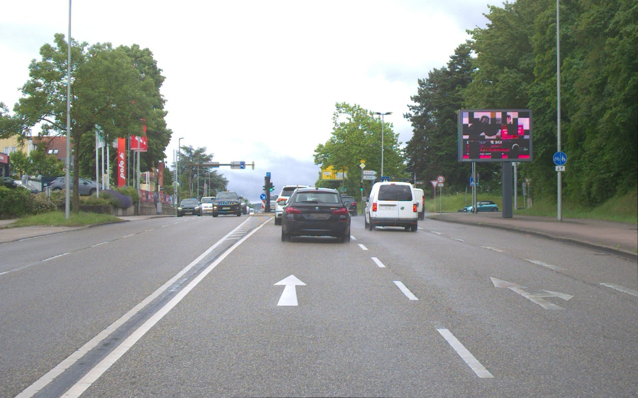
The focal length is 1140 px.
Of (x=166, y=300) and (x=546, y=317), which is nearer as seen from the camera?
(x=546, y=317)

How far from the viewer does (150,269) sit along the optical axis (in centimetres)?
2012

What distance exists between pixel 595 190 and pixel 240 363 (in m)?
53.7

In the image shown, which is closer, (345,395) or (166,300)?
(345,395)

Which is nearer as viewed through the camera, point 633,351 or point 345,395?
point 345,395

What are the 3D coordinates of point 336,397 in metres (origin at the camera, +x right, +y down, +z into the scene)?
(0.14, 1.46, 8.24)

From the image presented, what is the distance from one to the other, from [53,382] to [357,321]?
4.68 meters

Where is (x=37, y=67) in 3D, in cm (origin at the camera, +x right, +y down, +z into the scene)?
(-1281, -584, 5224)

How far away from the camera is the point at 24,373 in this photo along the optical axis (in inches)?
362

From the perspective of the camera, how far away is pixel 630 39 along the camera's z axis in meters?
46.5

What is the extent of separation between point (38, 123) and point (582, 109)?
28131 millimetres

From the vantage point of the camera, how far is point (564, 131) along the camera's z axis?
66.6m

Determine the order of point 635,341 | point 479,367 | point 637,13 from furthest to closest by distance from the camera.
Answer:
point 637,13
point 635,341
point 479,367

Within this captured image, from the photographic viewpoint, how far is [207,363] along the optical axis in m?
9.84

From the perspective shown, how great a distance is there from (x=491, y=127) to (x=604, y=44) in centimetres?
968

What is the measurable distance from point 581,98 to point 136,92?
22.6 metres

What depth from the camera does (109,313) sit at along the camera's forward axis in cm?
1331

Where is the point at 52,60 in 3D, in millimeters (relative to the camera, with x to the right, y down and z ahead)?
(-12210, -6179, 52611)

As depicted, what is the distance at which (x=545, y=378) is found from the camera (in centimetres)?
926

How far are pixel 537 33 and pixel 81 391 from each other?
63525 millimetres

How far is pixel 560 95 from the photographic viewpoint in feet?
217

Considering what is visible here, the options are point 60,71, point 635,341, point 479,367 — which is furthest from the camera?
point 60,71

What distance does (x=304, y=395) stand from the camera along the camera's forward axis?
27.5ft
